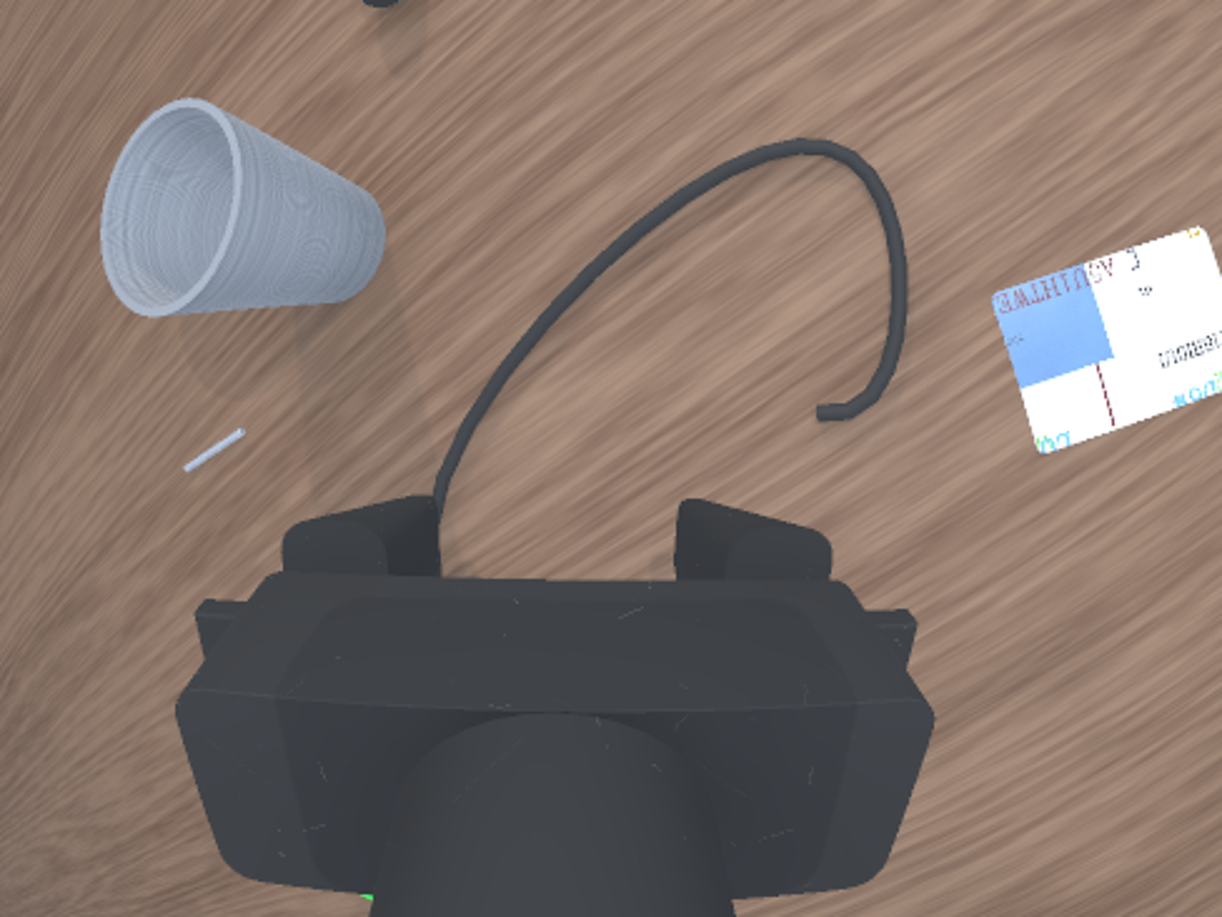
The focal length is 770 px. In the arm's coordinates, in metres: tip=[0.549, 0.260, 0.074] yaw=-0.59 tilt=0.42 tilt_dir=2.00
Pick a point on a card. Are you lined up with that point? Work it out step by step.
Card: at (1120, 339)
Going straight down, the gripper lands at: (653, 485)
Error right in the picture ≈ 0.158 m
Error up in the picture ≈ 0.057 m
Picture right, in the arm's axes = (cos(yaw), sin(yaw)) = (cos(-0.59), sin(-0.59)) = (0.831, -0.556)
Picture up, in the arm's axes = (-sin(yaw), cos(yaw)) = (0.556, 0.831)
Move = error right × picture right + error up × picture up = 0.158 × (0.831, -0.556) + 0.057 × (0.556, 0.831) = (0.163, -0.040) m
Target = tip + move = (0.549, 0.260) + (0.163, -0.040) = (0.712, 0.220) m
Distance to move = √(0.163² + (-0.040)²) = 0.168 m
Lined up (within 0.02 m)? 0.168 ≥ 0.02, so no
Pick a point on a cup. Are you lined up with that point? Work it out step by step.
Cup: at (269, 234)
Going straight down, the gripper lands at: (653, 485)
Error right in the picture ≈ -0.103 m
Error up in the picture ≈ 0.080 m
Picture right, in the arm's axes = (cos(yaw), sin(yaw)) = (cos(-0.59), sin(-0.59)) = (0.831, -0.556)
Picture up, in the arm's axes = (-sin(yaw), cos(yaw)) = (0.556, 0.831)
Move = error right × picture right + error up × picture up = -0.103 × (0.831, -0.556) + 0.080 × (0.556, 0.831) = (-0.041, 0.124) m
Target = tip + move = (0.549, 0.260) + (-0.041, 0.124) = (0.508, 0.384) m
Distance to move = √((-0.041)² + 0.124²) = 0.131 m
Lined up (within 0.02 m)? 0.131 ≥ 0.02, so no
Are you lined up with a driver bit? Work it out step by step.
Driver bit: at (216, 449)
Going straight down, the gripper lands at: (653, 485)
Error right in the picture ≈ -0.203 m
Error up in the picture ≈ 0.003 m
Picture right, in the arm's axes = (cos(yaw), sin(yaw)) = (cos(-0.59), sin(-0.59)) = (0.831, -0.556)
Picture up, in the arm's axes = (-sin(yaw), cos(yaw)) = (0.556, 0.831)
Move = error right × picture right + error up × picture up = -0.203 × (0.831, -0.556) + 0.003 × (0.556, 0.831) = (-0.167, 0.115) m
Target = tip + move = (0.549, 0.260) + (-0.167, 0.115) = (0.382, 0.375) m
Distance to move = √((-0.167)² + 0.115²) = 0.203 m
Lined up (within 0.02 m)? 0.203 ≥ 0.02, so no
